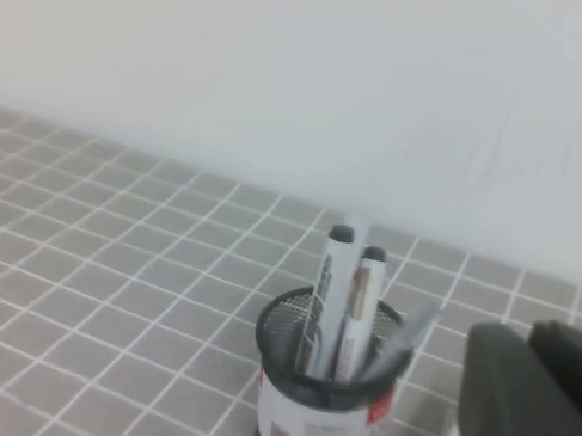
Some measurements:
Report the depth value at the spot at pixel [191, 80].
Approx. 75.9 cm.

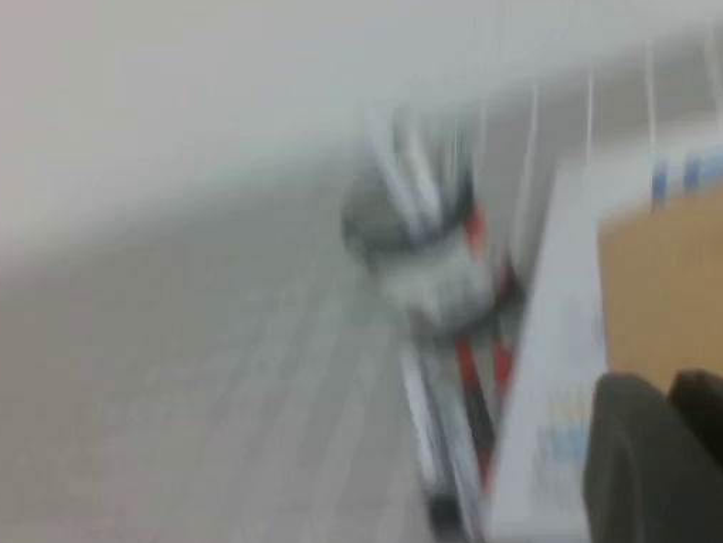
Report the depth value at the spot at pixel [237, 213].
Approx. 85.9 cm.

